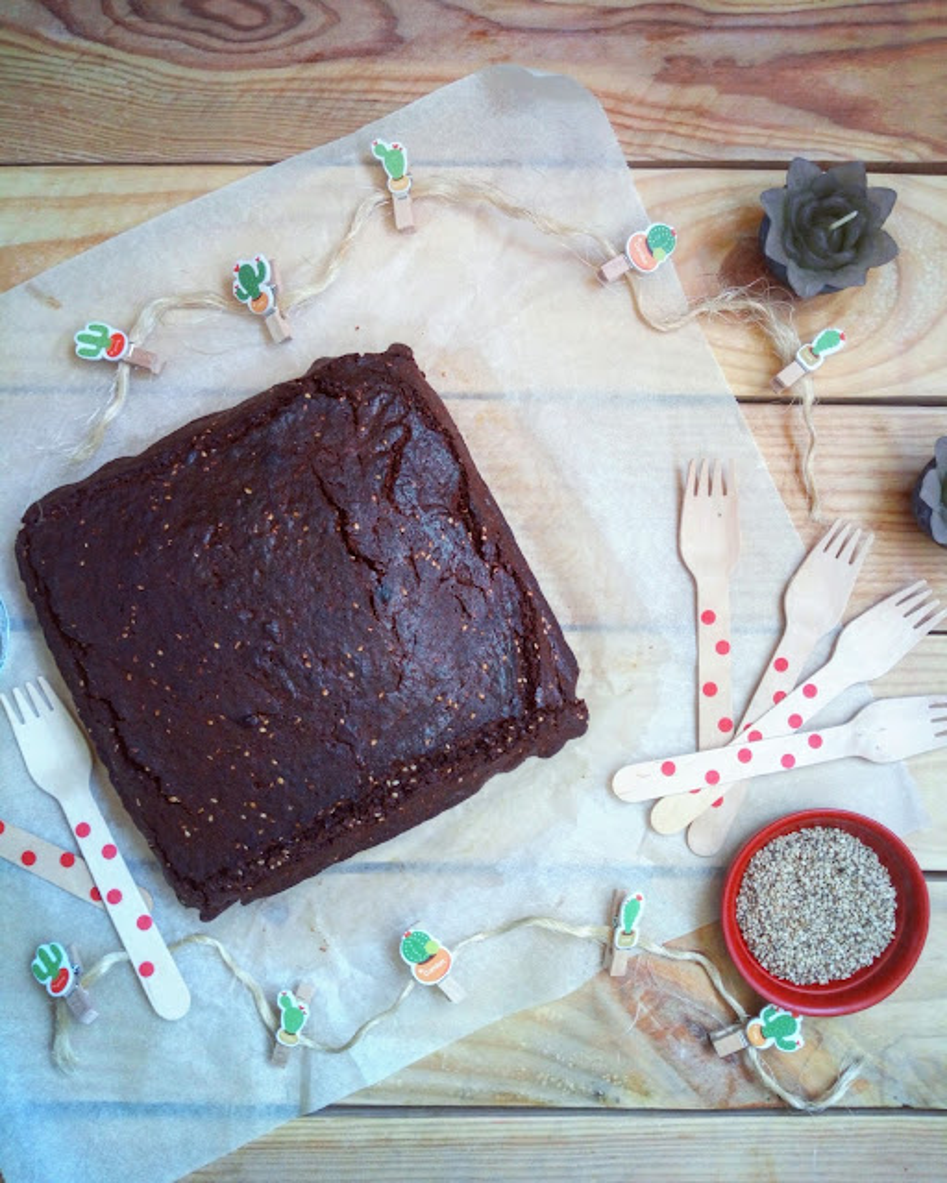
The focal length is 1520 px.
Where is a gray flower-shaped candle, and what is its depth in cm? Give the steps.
Pixel: (825, 228)
Endpoints: (775, 274), (892, 189)
Apparent span = √((892 − 775)² + (274 − 189)²) = 145 px
Real span ≈ 6.6 cm
Depth = focal length × real span / apparent span = 1520 × 6.6 / 145 = 69.2 cm
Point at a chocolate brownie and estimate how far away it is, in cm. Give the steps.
Pixel: (300, 629)
Endpoints: (84, 712), (516, 546)
Apparent span = √((516 − 84)² + (712 − 546)²) = 463 px
Real span ≈ 20.2 cm
Depth = focal length × real span / apparent span = 1520 × 20.2 / 463 = 66.3 cm
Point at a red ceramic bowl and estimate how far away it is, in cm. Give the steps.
Pixel: (864, 976)
Endpoints: (785, 1008), (890, 830)
Apparent span = √((890 − 785)² + (1008 − 830)²) = 207 px
Real span ≈ 9.4 cm
Depth = focal length × real span / apparent span = 1520 × 9.4 / 207 = 69.0 cm
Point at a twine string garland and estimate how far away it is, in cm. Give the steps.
Pixel: (491, 934)
Endpoints: (58, 1006), (857, 1061)
Apparent span = √((857 − 58)² + (1061 − 1006)²) = 801 px
Real span ≈ 37.0 cm
Depth = focal length × real span / apparent span = 1520 × 37.0 / 801 = 70.2 cm
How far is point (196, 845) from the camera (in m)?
0.672
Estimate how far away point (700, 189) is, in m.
0.733
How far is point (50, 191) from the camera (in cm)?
72.8
